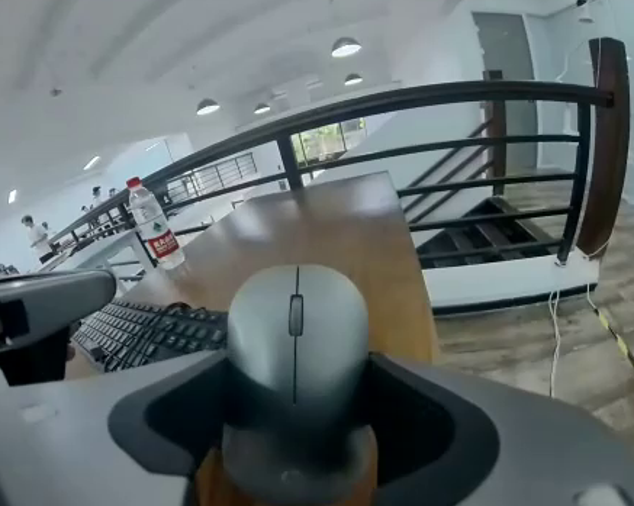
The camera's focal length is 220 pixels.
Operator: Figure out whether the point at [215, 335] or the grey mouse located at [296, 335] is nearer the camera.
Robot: The grey mouse located at [296, 335].
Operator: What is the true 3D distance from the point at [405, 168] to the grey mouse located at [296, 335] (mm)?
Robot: 2314 millimeters.
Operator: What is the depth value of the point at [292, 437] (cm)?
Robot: 8.6 centimeters.
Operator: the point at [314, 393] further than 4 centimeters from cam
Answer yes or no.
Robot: Yes.
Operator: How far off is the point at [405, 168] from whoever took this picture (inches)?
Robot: 80.5 inches.
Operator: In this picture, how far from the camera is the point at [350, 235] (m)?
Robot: 0.393 meters.
